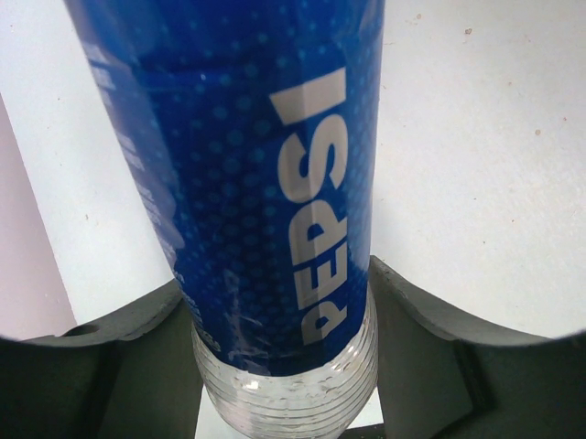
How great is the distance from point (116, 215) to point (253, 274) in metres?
0.442

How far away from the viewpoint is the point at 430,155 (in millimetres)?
268

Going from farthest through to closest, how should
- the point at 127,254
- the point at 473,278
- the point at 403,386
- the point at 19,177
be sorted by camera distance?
the point at 19,177
the point at 127,254
the point at 473,278
the point at 403,386

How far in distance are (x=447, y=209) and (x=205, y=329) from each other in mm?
225

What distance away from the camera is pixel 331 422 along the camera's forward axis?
0.105m

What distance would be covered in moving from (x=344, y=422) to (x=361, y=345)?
1.03 inches

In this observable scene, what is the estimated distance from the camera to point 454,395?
0.202ft

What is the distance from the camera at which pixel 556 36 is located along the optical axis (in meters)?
0.227

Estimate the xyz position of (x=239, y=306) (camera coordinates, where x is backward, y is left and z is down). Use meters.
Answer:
(-0.075, 0.012, 0.018)

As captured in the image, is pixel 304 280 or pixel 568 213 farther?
pixel 568 213

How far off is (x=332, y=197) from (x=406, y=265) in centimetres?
23.6

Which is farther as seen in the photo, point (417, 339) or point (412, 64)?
point (412, 64)

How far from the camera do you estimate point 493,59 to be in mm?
244

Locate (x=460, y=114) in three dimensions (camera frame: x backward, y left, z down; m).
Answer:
(-0.257, -0.118, -0.078)

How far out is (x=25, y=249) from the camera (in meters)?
0.553

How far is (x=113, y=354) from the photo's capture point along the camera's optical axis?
2.67 inches

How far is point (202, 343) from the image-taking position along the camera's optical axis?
0.324 ft

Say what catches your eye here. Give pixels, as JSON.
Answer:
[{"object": "water bottle", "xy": [266, 165]}]
